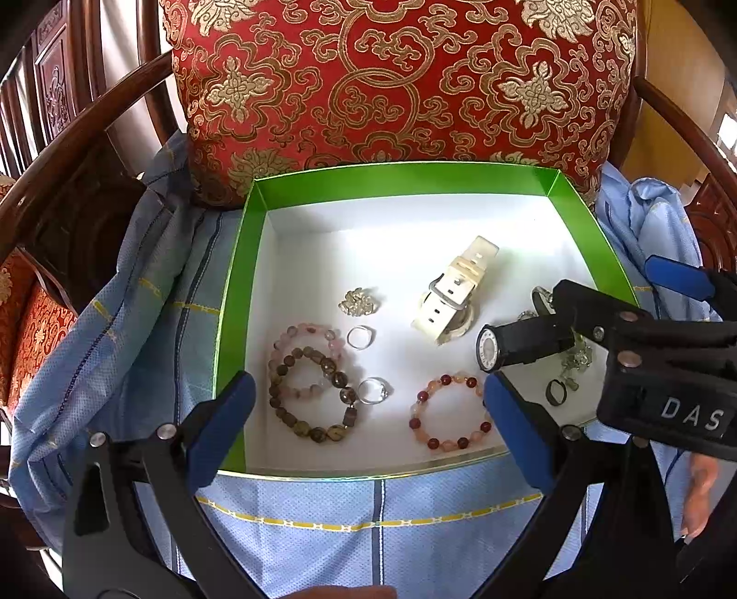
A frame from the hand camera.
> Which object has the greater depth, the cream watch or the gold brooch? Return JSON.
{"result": "gold brooch"}
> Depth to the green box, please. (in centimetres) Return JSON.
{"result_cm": 16}
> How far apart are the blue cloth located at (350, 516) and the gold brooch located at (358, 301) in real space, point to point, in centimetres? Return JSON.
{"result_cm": 16}
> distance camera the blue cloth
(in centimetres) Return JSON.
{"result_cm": 15}
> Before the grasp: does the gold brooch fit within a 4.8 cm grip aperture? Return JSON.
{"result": true}
